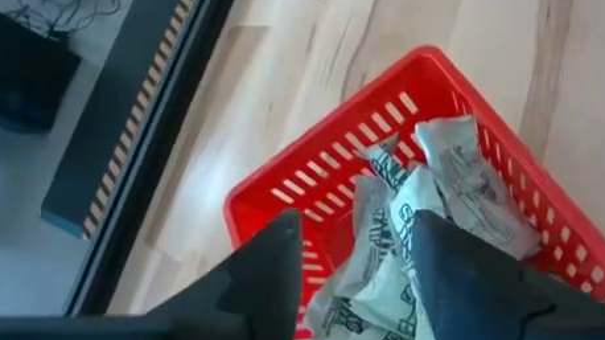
What is the forward (approach-axis) distance from the jaw tips to the red basket seen at column 423, row 90?
7.7 cm forward.
To point the jaws dead-on at the red basket seen at column 423, row 90, how much should they move horizontally and vertically in the gripper's own frame?
Slide 3.2 cm to the right and 2.0 cm up.
